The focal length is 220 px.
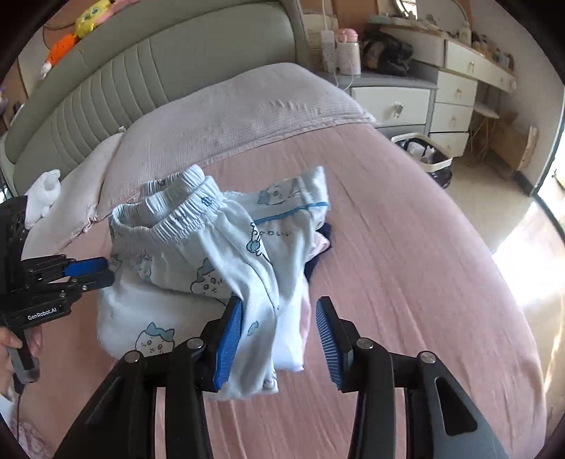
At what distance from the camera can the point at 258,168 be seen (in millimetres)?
350

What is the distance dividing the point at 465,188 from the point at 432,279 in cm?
87.3

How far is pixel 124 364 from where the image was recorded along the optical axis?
5.7 cm

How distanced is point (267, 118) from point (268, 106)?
0.04 metres

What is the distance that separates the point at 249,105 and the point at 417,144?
0.61 m

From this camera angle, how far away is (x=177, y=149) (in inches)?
15.45

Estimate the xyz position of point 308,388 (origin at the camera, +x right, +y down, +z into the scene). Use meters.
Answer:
(0.023, 0.125, 0.161)

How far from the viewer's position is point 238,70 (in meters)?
0.55

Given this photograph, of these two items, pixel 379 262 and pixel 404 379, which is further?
pixel 379 262

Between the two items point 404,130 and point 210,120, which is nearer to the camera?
point 210,120

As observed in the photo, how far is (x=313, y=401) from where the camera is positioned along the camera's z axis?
15.3cm

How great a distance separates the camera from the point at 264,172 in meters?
0.34

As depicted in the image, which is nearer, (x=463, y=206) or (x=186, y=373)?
(x=186, y=373)

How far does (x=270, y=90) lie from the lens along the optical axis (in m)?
0.43

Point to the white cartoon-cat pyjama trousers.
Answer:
(198, 282)

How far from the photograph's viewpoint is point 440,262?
20.1 cm

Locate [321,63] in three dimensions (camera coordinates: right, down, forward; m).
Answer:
(0.143, -0.671, 0.584)

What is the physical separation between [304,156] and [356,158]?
87 mm
